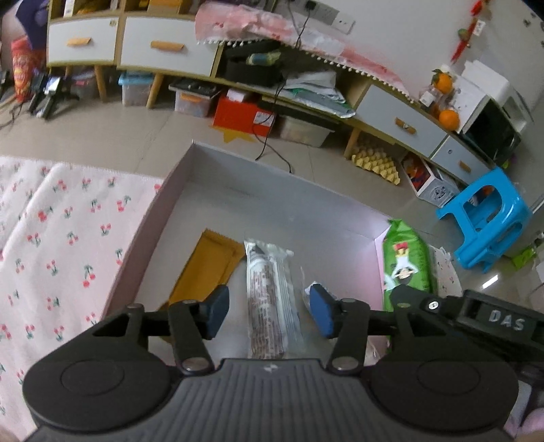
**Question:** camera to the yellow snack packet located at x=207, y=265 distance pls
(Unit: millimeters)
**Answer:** I'd say 195 mm.

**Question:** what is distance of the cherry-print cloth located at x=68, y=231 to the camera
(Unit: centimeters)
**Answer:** 17.4 cm from the camera.

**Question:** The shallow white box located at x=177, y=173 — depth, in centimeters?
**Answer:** Around 20.8 cm.

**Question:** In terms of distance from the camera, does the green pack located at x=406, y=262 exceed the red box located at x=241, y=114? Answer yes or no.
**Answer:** no

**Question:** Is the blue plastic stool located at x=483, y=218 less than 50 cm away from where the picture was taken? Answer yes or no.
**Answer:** no

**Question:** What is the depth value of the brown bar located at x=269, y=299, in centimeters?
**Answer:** Roughly 16.0 cm.

